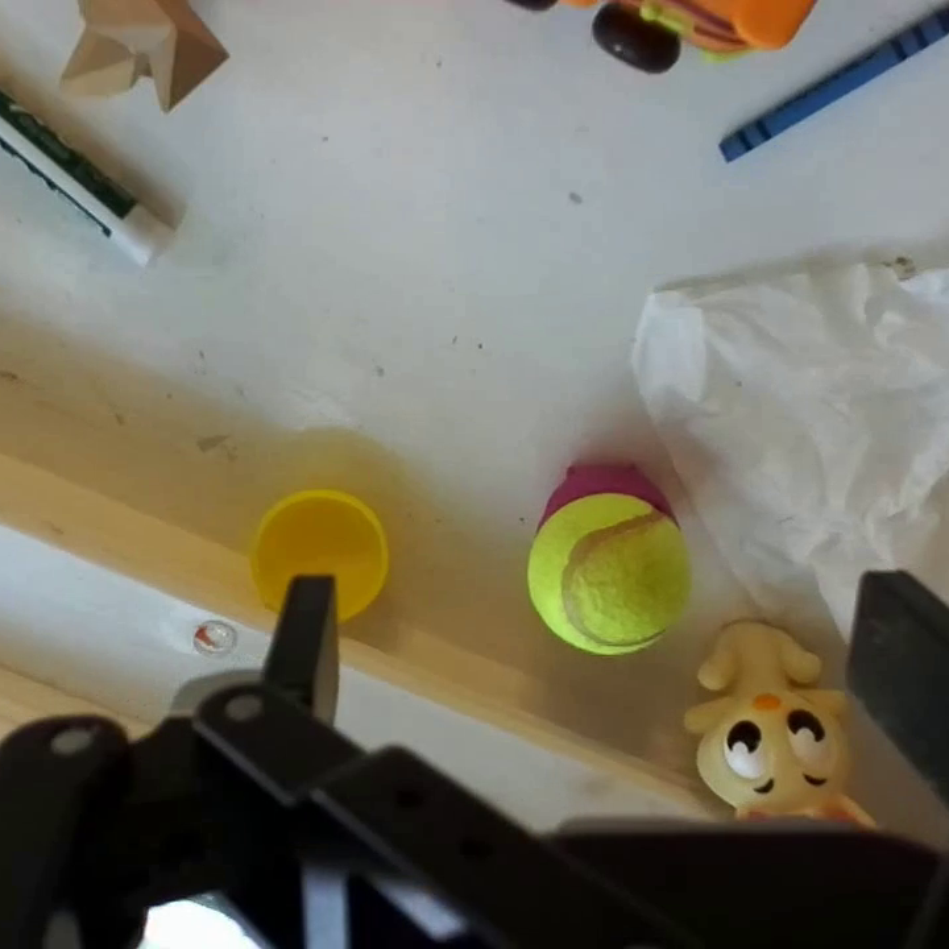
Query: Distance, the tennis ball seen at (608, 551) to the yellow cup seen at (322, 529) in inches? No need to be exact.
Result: That's roughly 5 inches.
